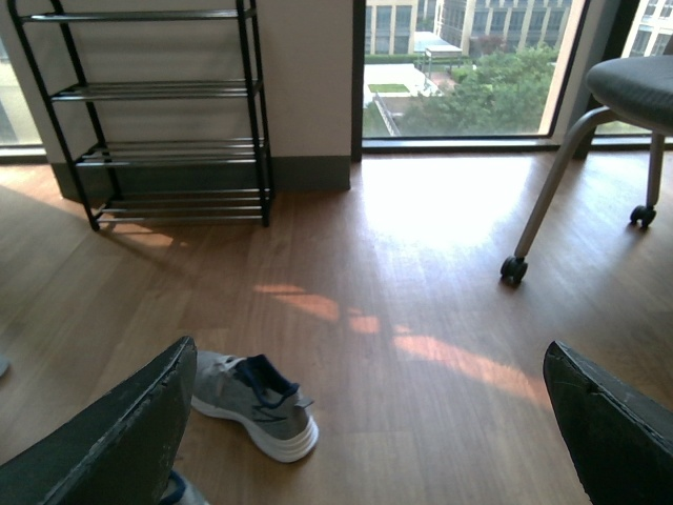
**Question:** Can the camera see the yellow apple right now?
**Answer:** nope

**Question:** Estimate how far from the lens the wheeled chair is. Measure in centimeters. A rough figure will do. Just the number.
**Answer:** 70

